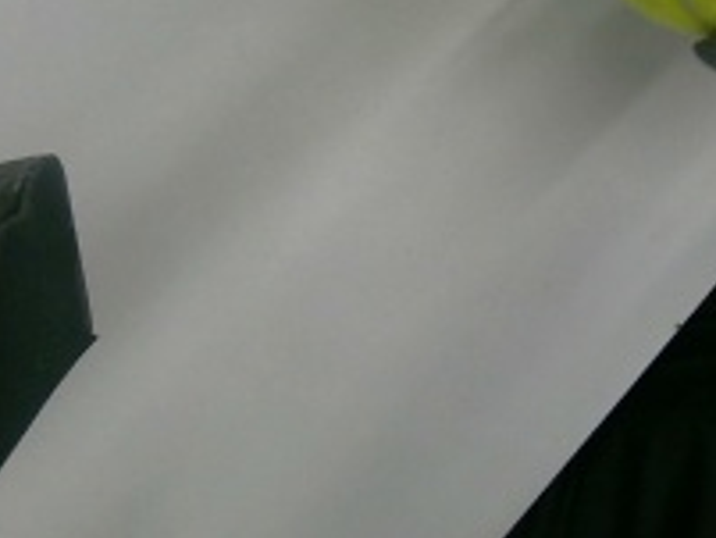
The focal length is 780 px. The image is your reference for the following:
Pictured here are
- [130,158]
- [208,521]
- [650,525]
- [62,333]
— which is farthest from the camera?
[650,525]

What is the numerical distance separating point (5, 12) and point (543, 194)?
0.143 meters

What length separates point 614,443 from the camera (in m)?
0.303

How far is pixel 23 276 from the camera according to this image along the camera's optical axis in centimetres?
7.7

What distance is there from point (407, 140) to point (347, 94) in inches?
0.80

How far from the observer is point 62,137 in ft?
0.610

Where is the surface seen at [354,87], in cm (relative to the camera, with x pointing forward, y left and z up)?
(20.0, 0.0, 4.7)

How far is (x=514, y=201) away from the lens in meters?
0.217

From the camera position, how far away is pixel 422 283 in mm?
214

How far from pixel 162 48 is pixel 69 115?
27mm

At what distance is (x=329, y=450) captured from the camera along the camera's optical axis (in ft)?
0.706

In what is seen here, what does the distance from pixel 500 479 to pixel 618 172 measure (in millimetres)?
98

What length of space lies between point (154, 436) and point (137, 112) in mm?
81

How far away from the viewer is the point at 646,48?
0.219 m

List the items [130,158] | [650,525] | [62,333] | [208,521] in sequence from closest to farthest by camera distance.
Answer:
1. [62,333]
2. [130,158]
3. [208,521]
4. [650,525]

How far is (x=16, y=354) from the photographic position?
77mm

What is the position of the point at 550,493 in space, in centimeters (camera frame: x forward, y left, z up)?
(30.0, -7.6, -8.7)

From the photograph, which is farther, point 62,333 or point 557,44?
point 557,44

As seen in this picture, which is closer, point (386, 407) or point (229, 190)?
point (229, 190)

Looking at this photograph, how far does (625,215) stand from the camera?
0.742 ft

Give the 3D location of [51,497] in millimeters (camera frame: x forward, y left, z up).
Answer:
(199, 74, -55)

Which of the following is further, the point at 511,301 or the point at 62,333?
the point at 511,301

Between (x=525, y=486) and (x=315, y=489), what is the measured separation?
6.4cm
